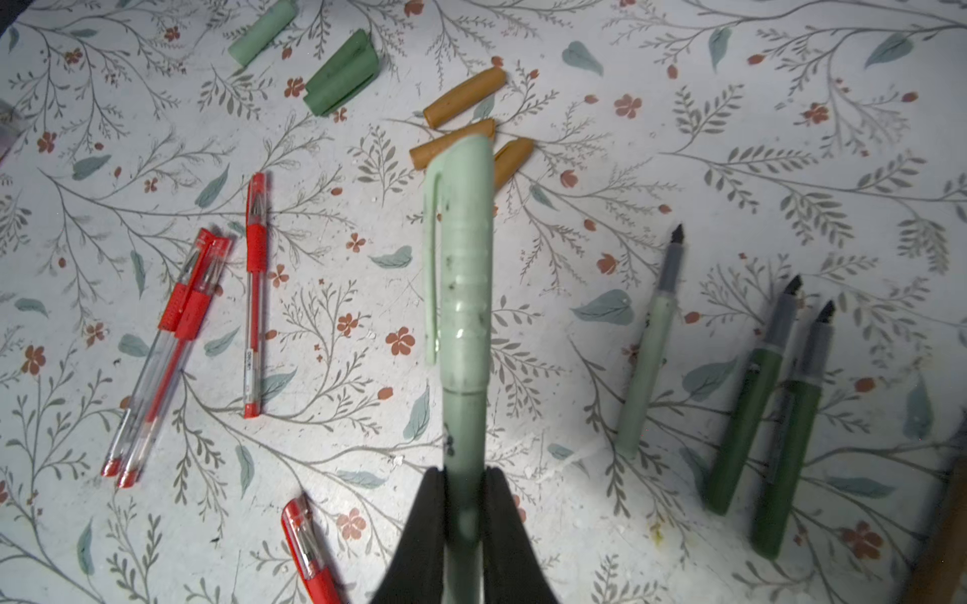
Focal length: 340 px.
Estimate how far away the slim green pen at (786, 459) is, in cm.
16.0
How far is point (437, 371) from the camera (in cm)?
19.8
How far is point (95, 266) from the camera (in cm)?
23.8
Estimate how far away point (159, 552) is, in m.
0.194
